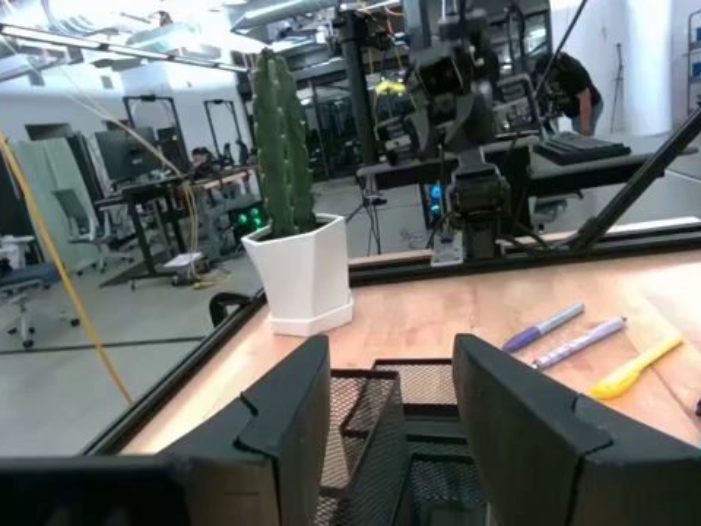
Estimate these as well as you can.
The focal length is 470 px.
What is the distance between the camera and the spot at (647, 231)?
0.72 meters
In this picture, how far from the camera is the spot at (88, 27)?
4.53 meters
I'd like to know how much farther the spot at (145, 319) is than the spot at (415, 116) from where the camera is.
2.85 meters
